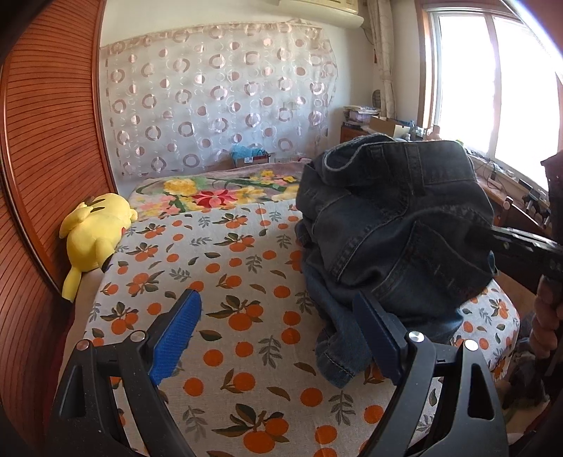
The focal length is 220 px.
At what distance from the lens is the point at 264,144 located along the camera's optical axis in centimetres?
191.4

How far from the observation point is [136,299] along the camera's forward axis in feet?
0.77

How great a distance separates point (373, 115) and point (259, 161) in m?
1.19

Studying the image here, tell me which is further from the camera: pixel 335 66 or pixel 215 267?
pixel 335 66

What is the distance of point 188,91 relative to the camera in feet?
4.70

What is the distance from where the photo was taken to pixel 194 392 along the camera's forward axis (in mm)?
152

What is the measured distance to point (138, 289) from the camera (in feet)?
0.82

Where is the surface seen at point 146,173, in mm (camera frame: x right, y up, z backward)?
(-1213, 586, -1714)

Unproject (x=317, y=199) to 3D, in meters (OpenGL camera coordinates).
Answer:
(0.051, 0.046, -0.267)

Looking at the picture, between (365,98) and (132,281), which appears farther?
(365,98)

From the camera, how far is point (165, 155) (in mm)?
1688

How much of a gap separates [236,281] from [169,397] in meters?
0.17

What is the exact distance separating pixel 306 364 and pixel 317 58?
7.407ft

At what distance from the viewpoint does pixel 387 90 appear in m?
1.51

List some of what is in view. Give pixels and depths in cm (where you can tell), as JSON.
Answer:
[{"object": "yellow plush toy", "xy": [93, 231], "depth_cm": 47.7}, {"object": "bed", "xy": [225, 266], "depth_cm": 29.2}, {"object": "wooden wardrobe", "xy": [46, 148]}, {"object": "jeans", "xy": [393, 225]}]

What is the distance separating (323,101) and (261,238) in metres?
1.98

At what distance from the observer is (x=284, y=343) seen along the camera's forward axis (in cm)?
20.3

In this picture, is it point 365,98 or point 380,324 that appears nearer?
point 380,324
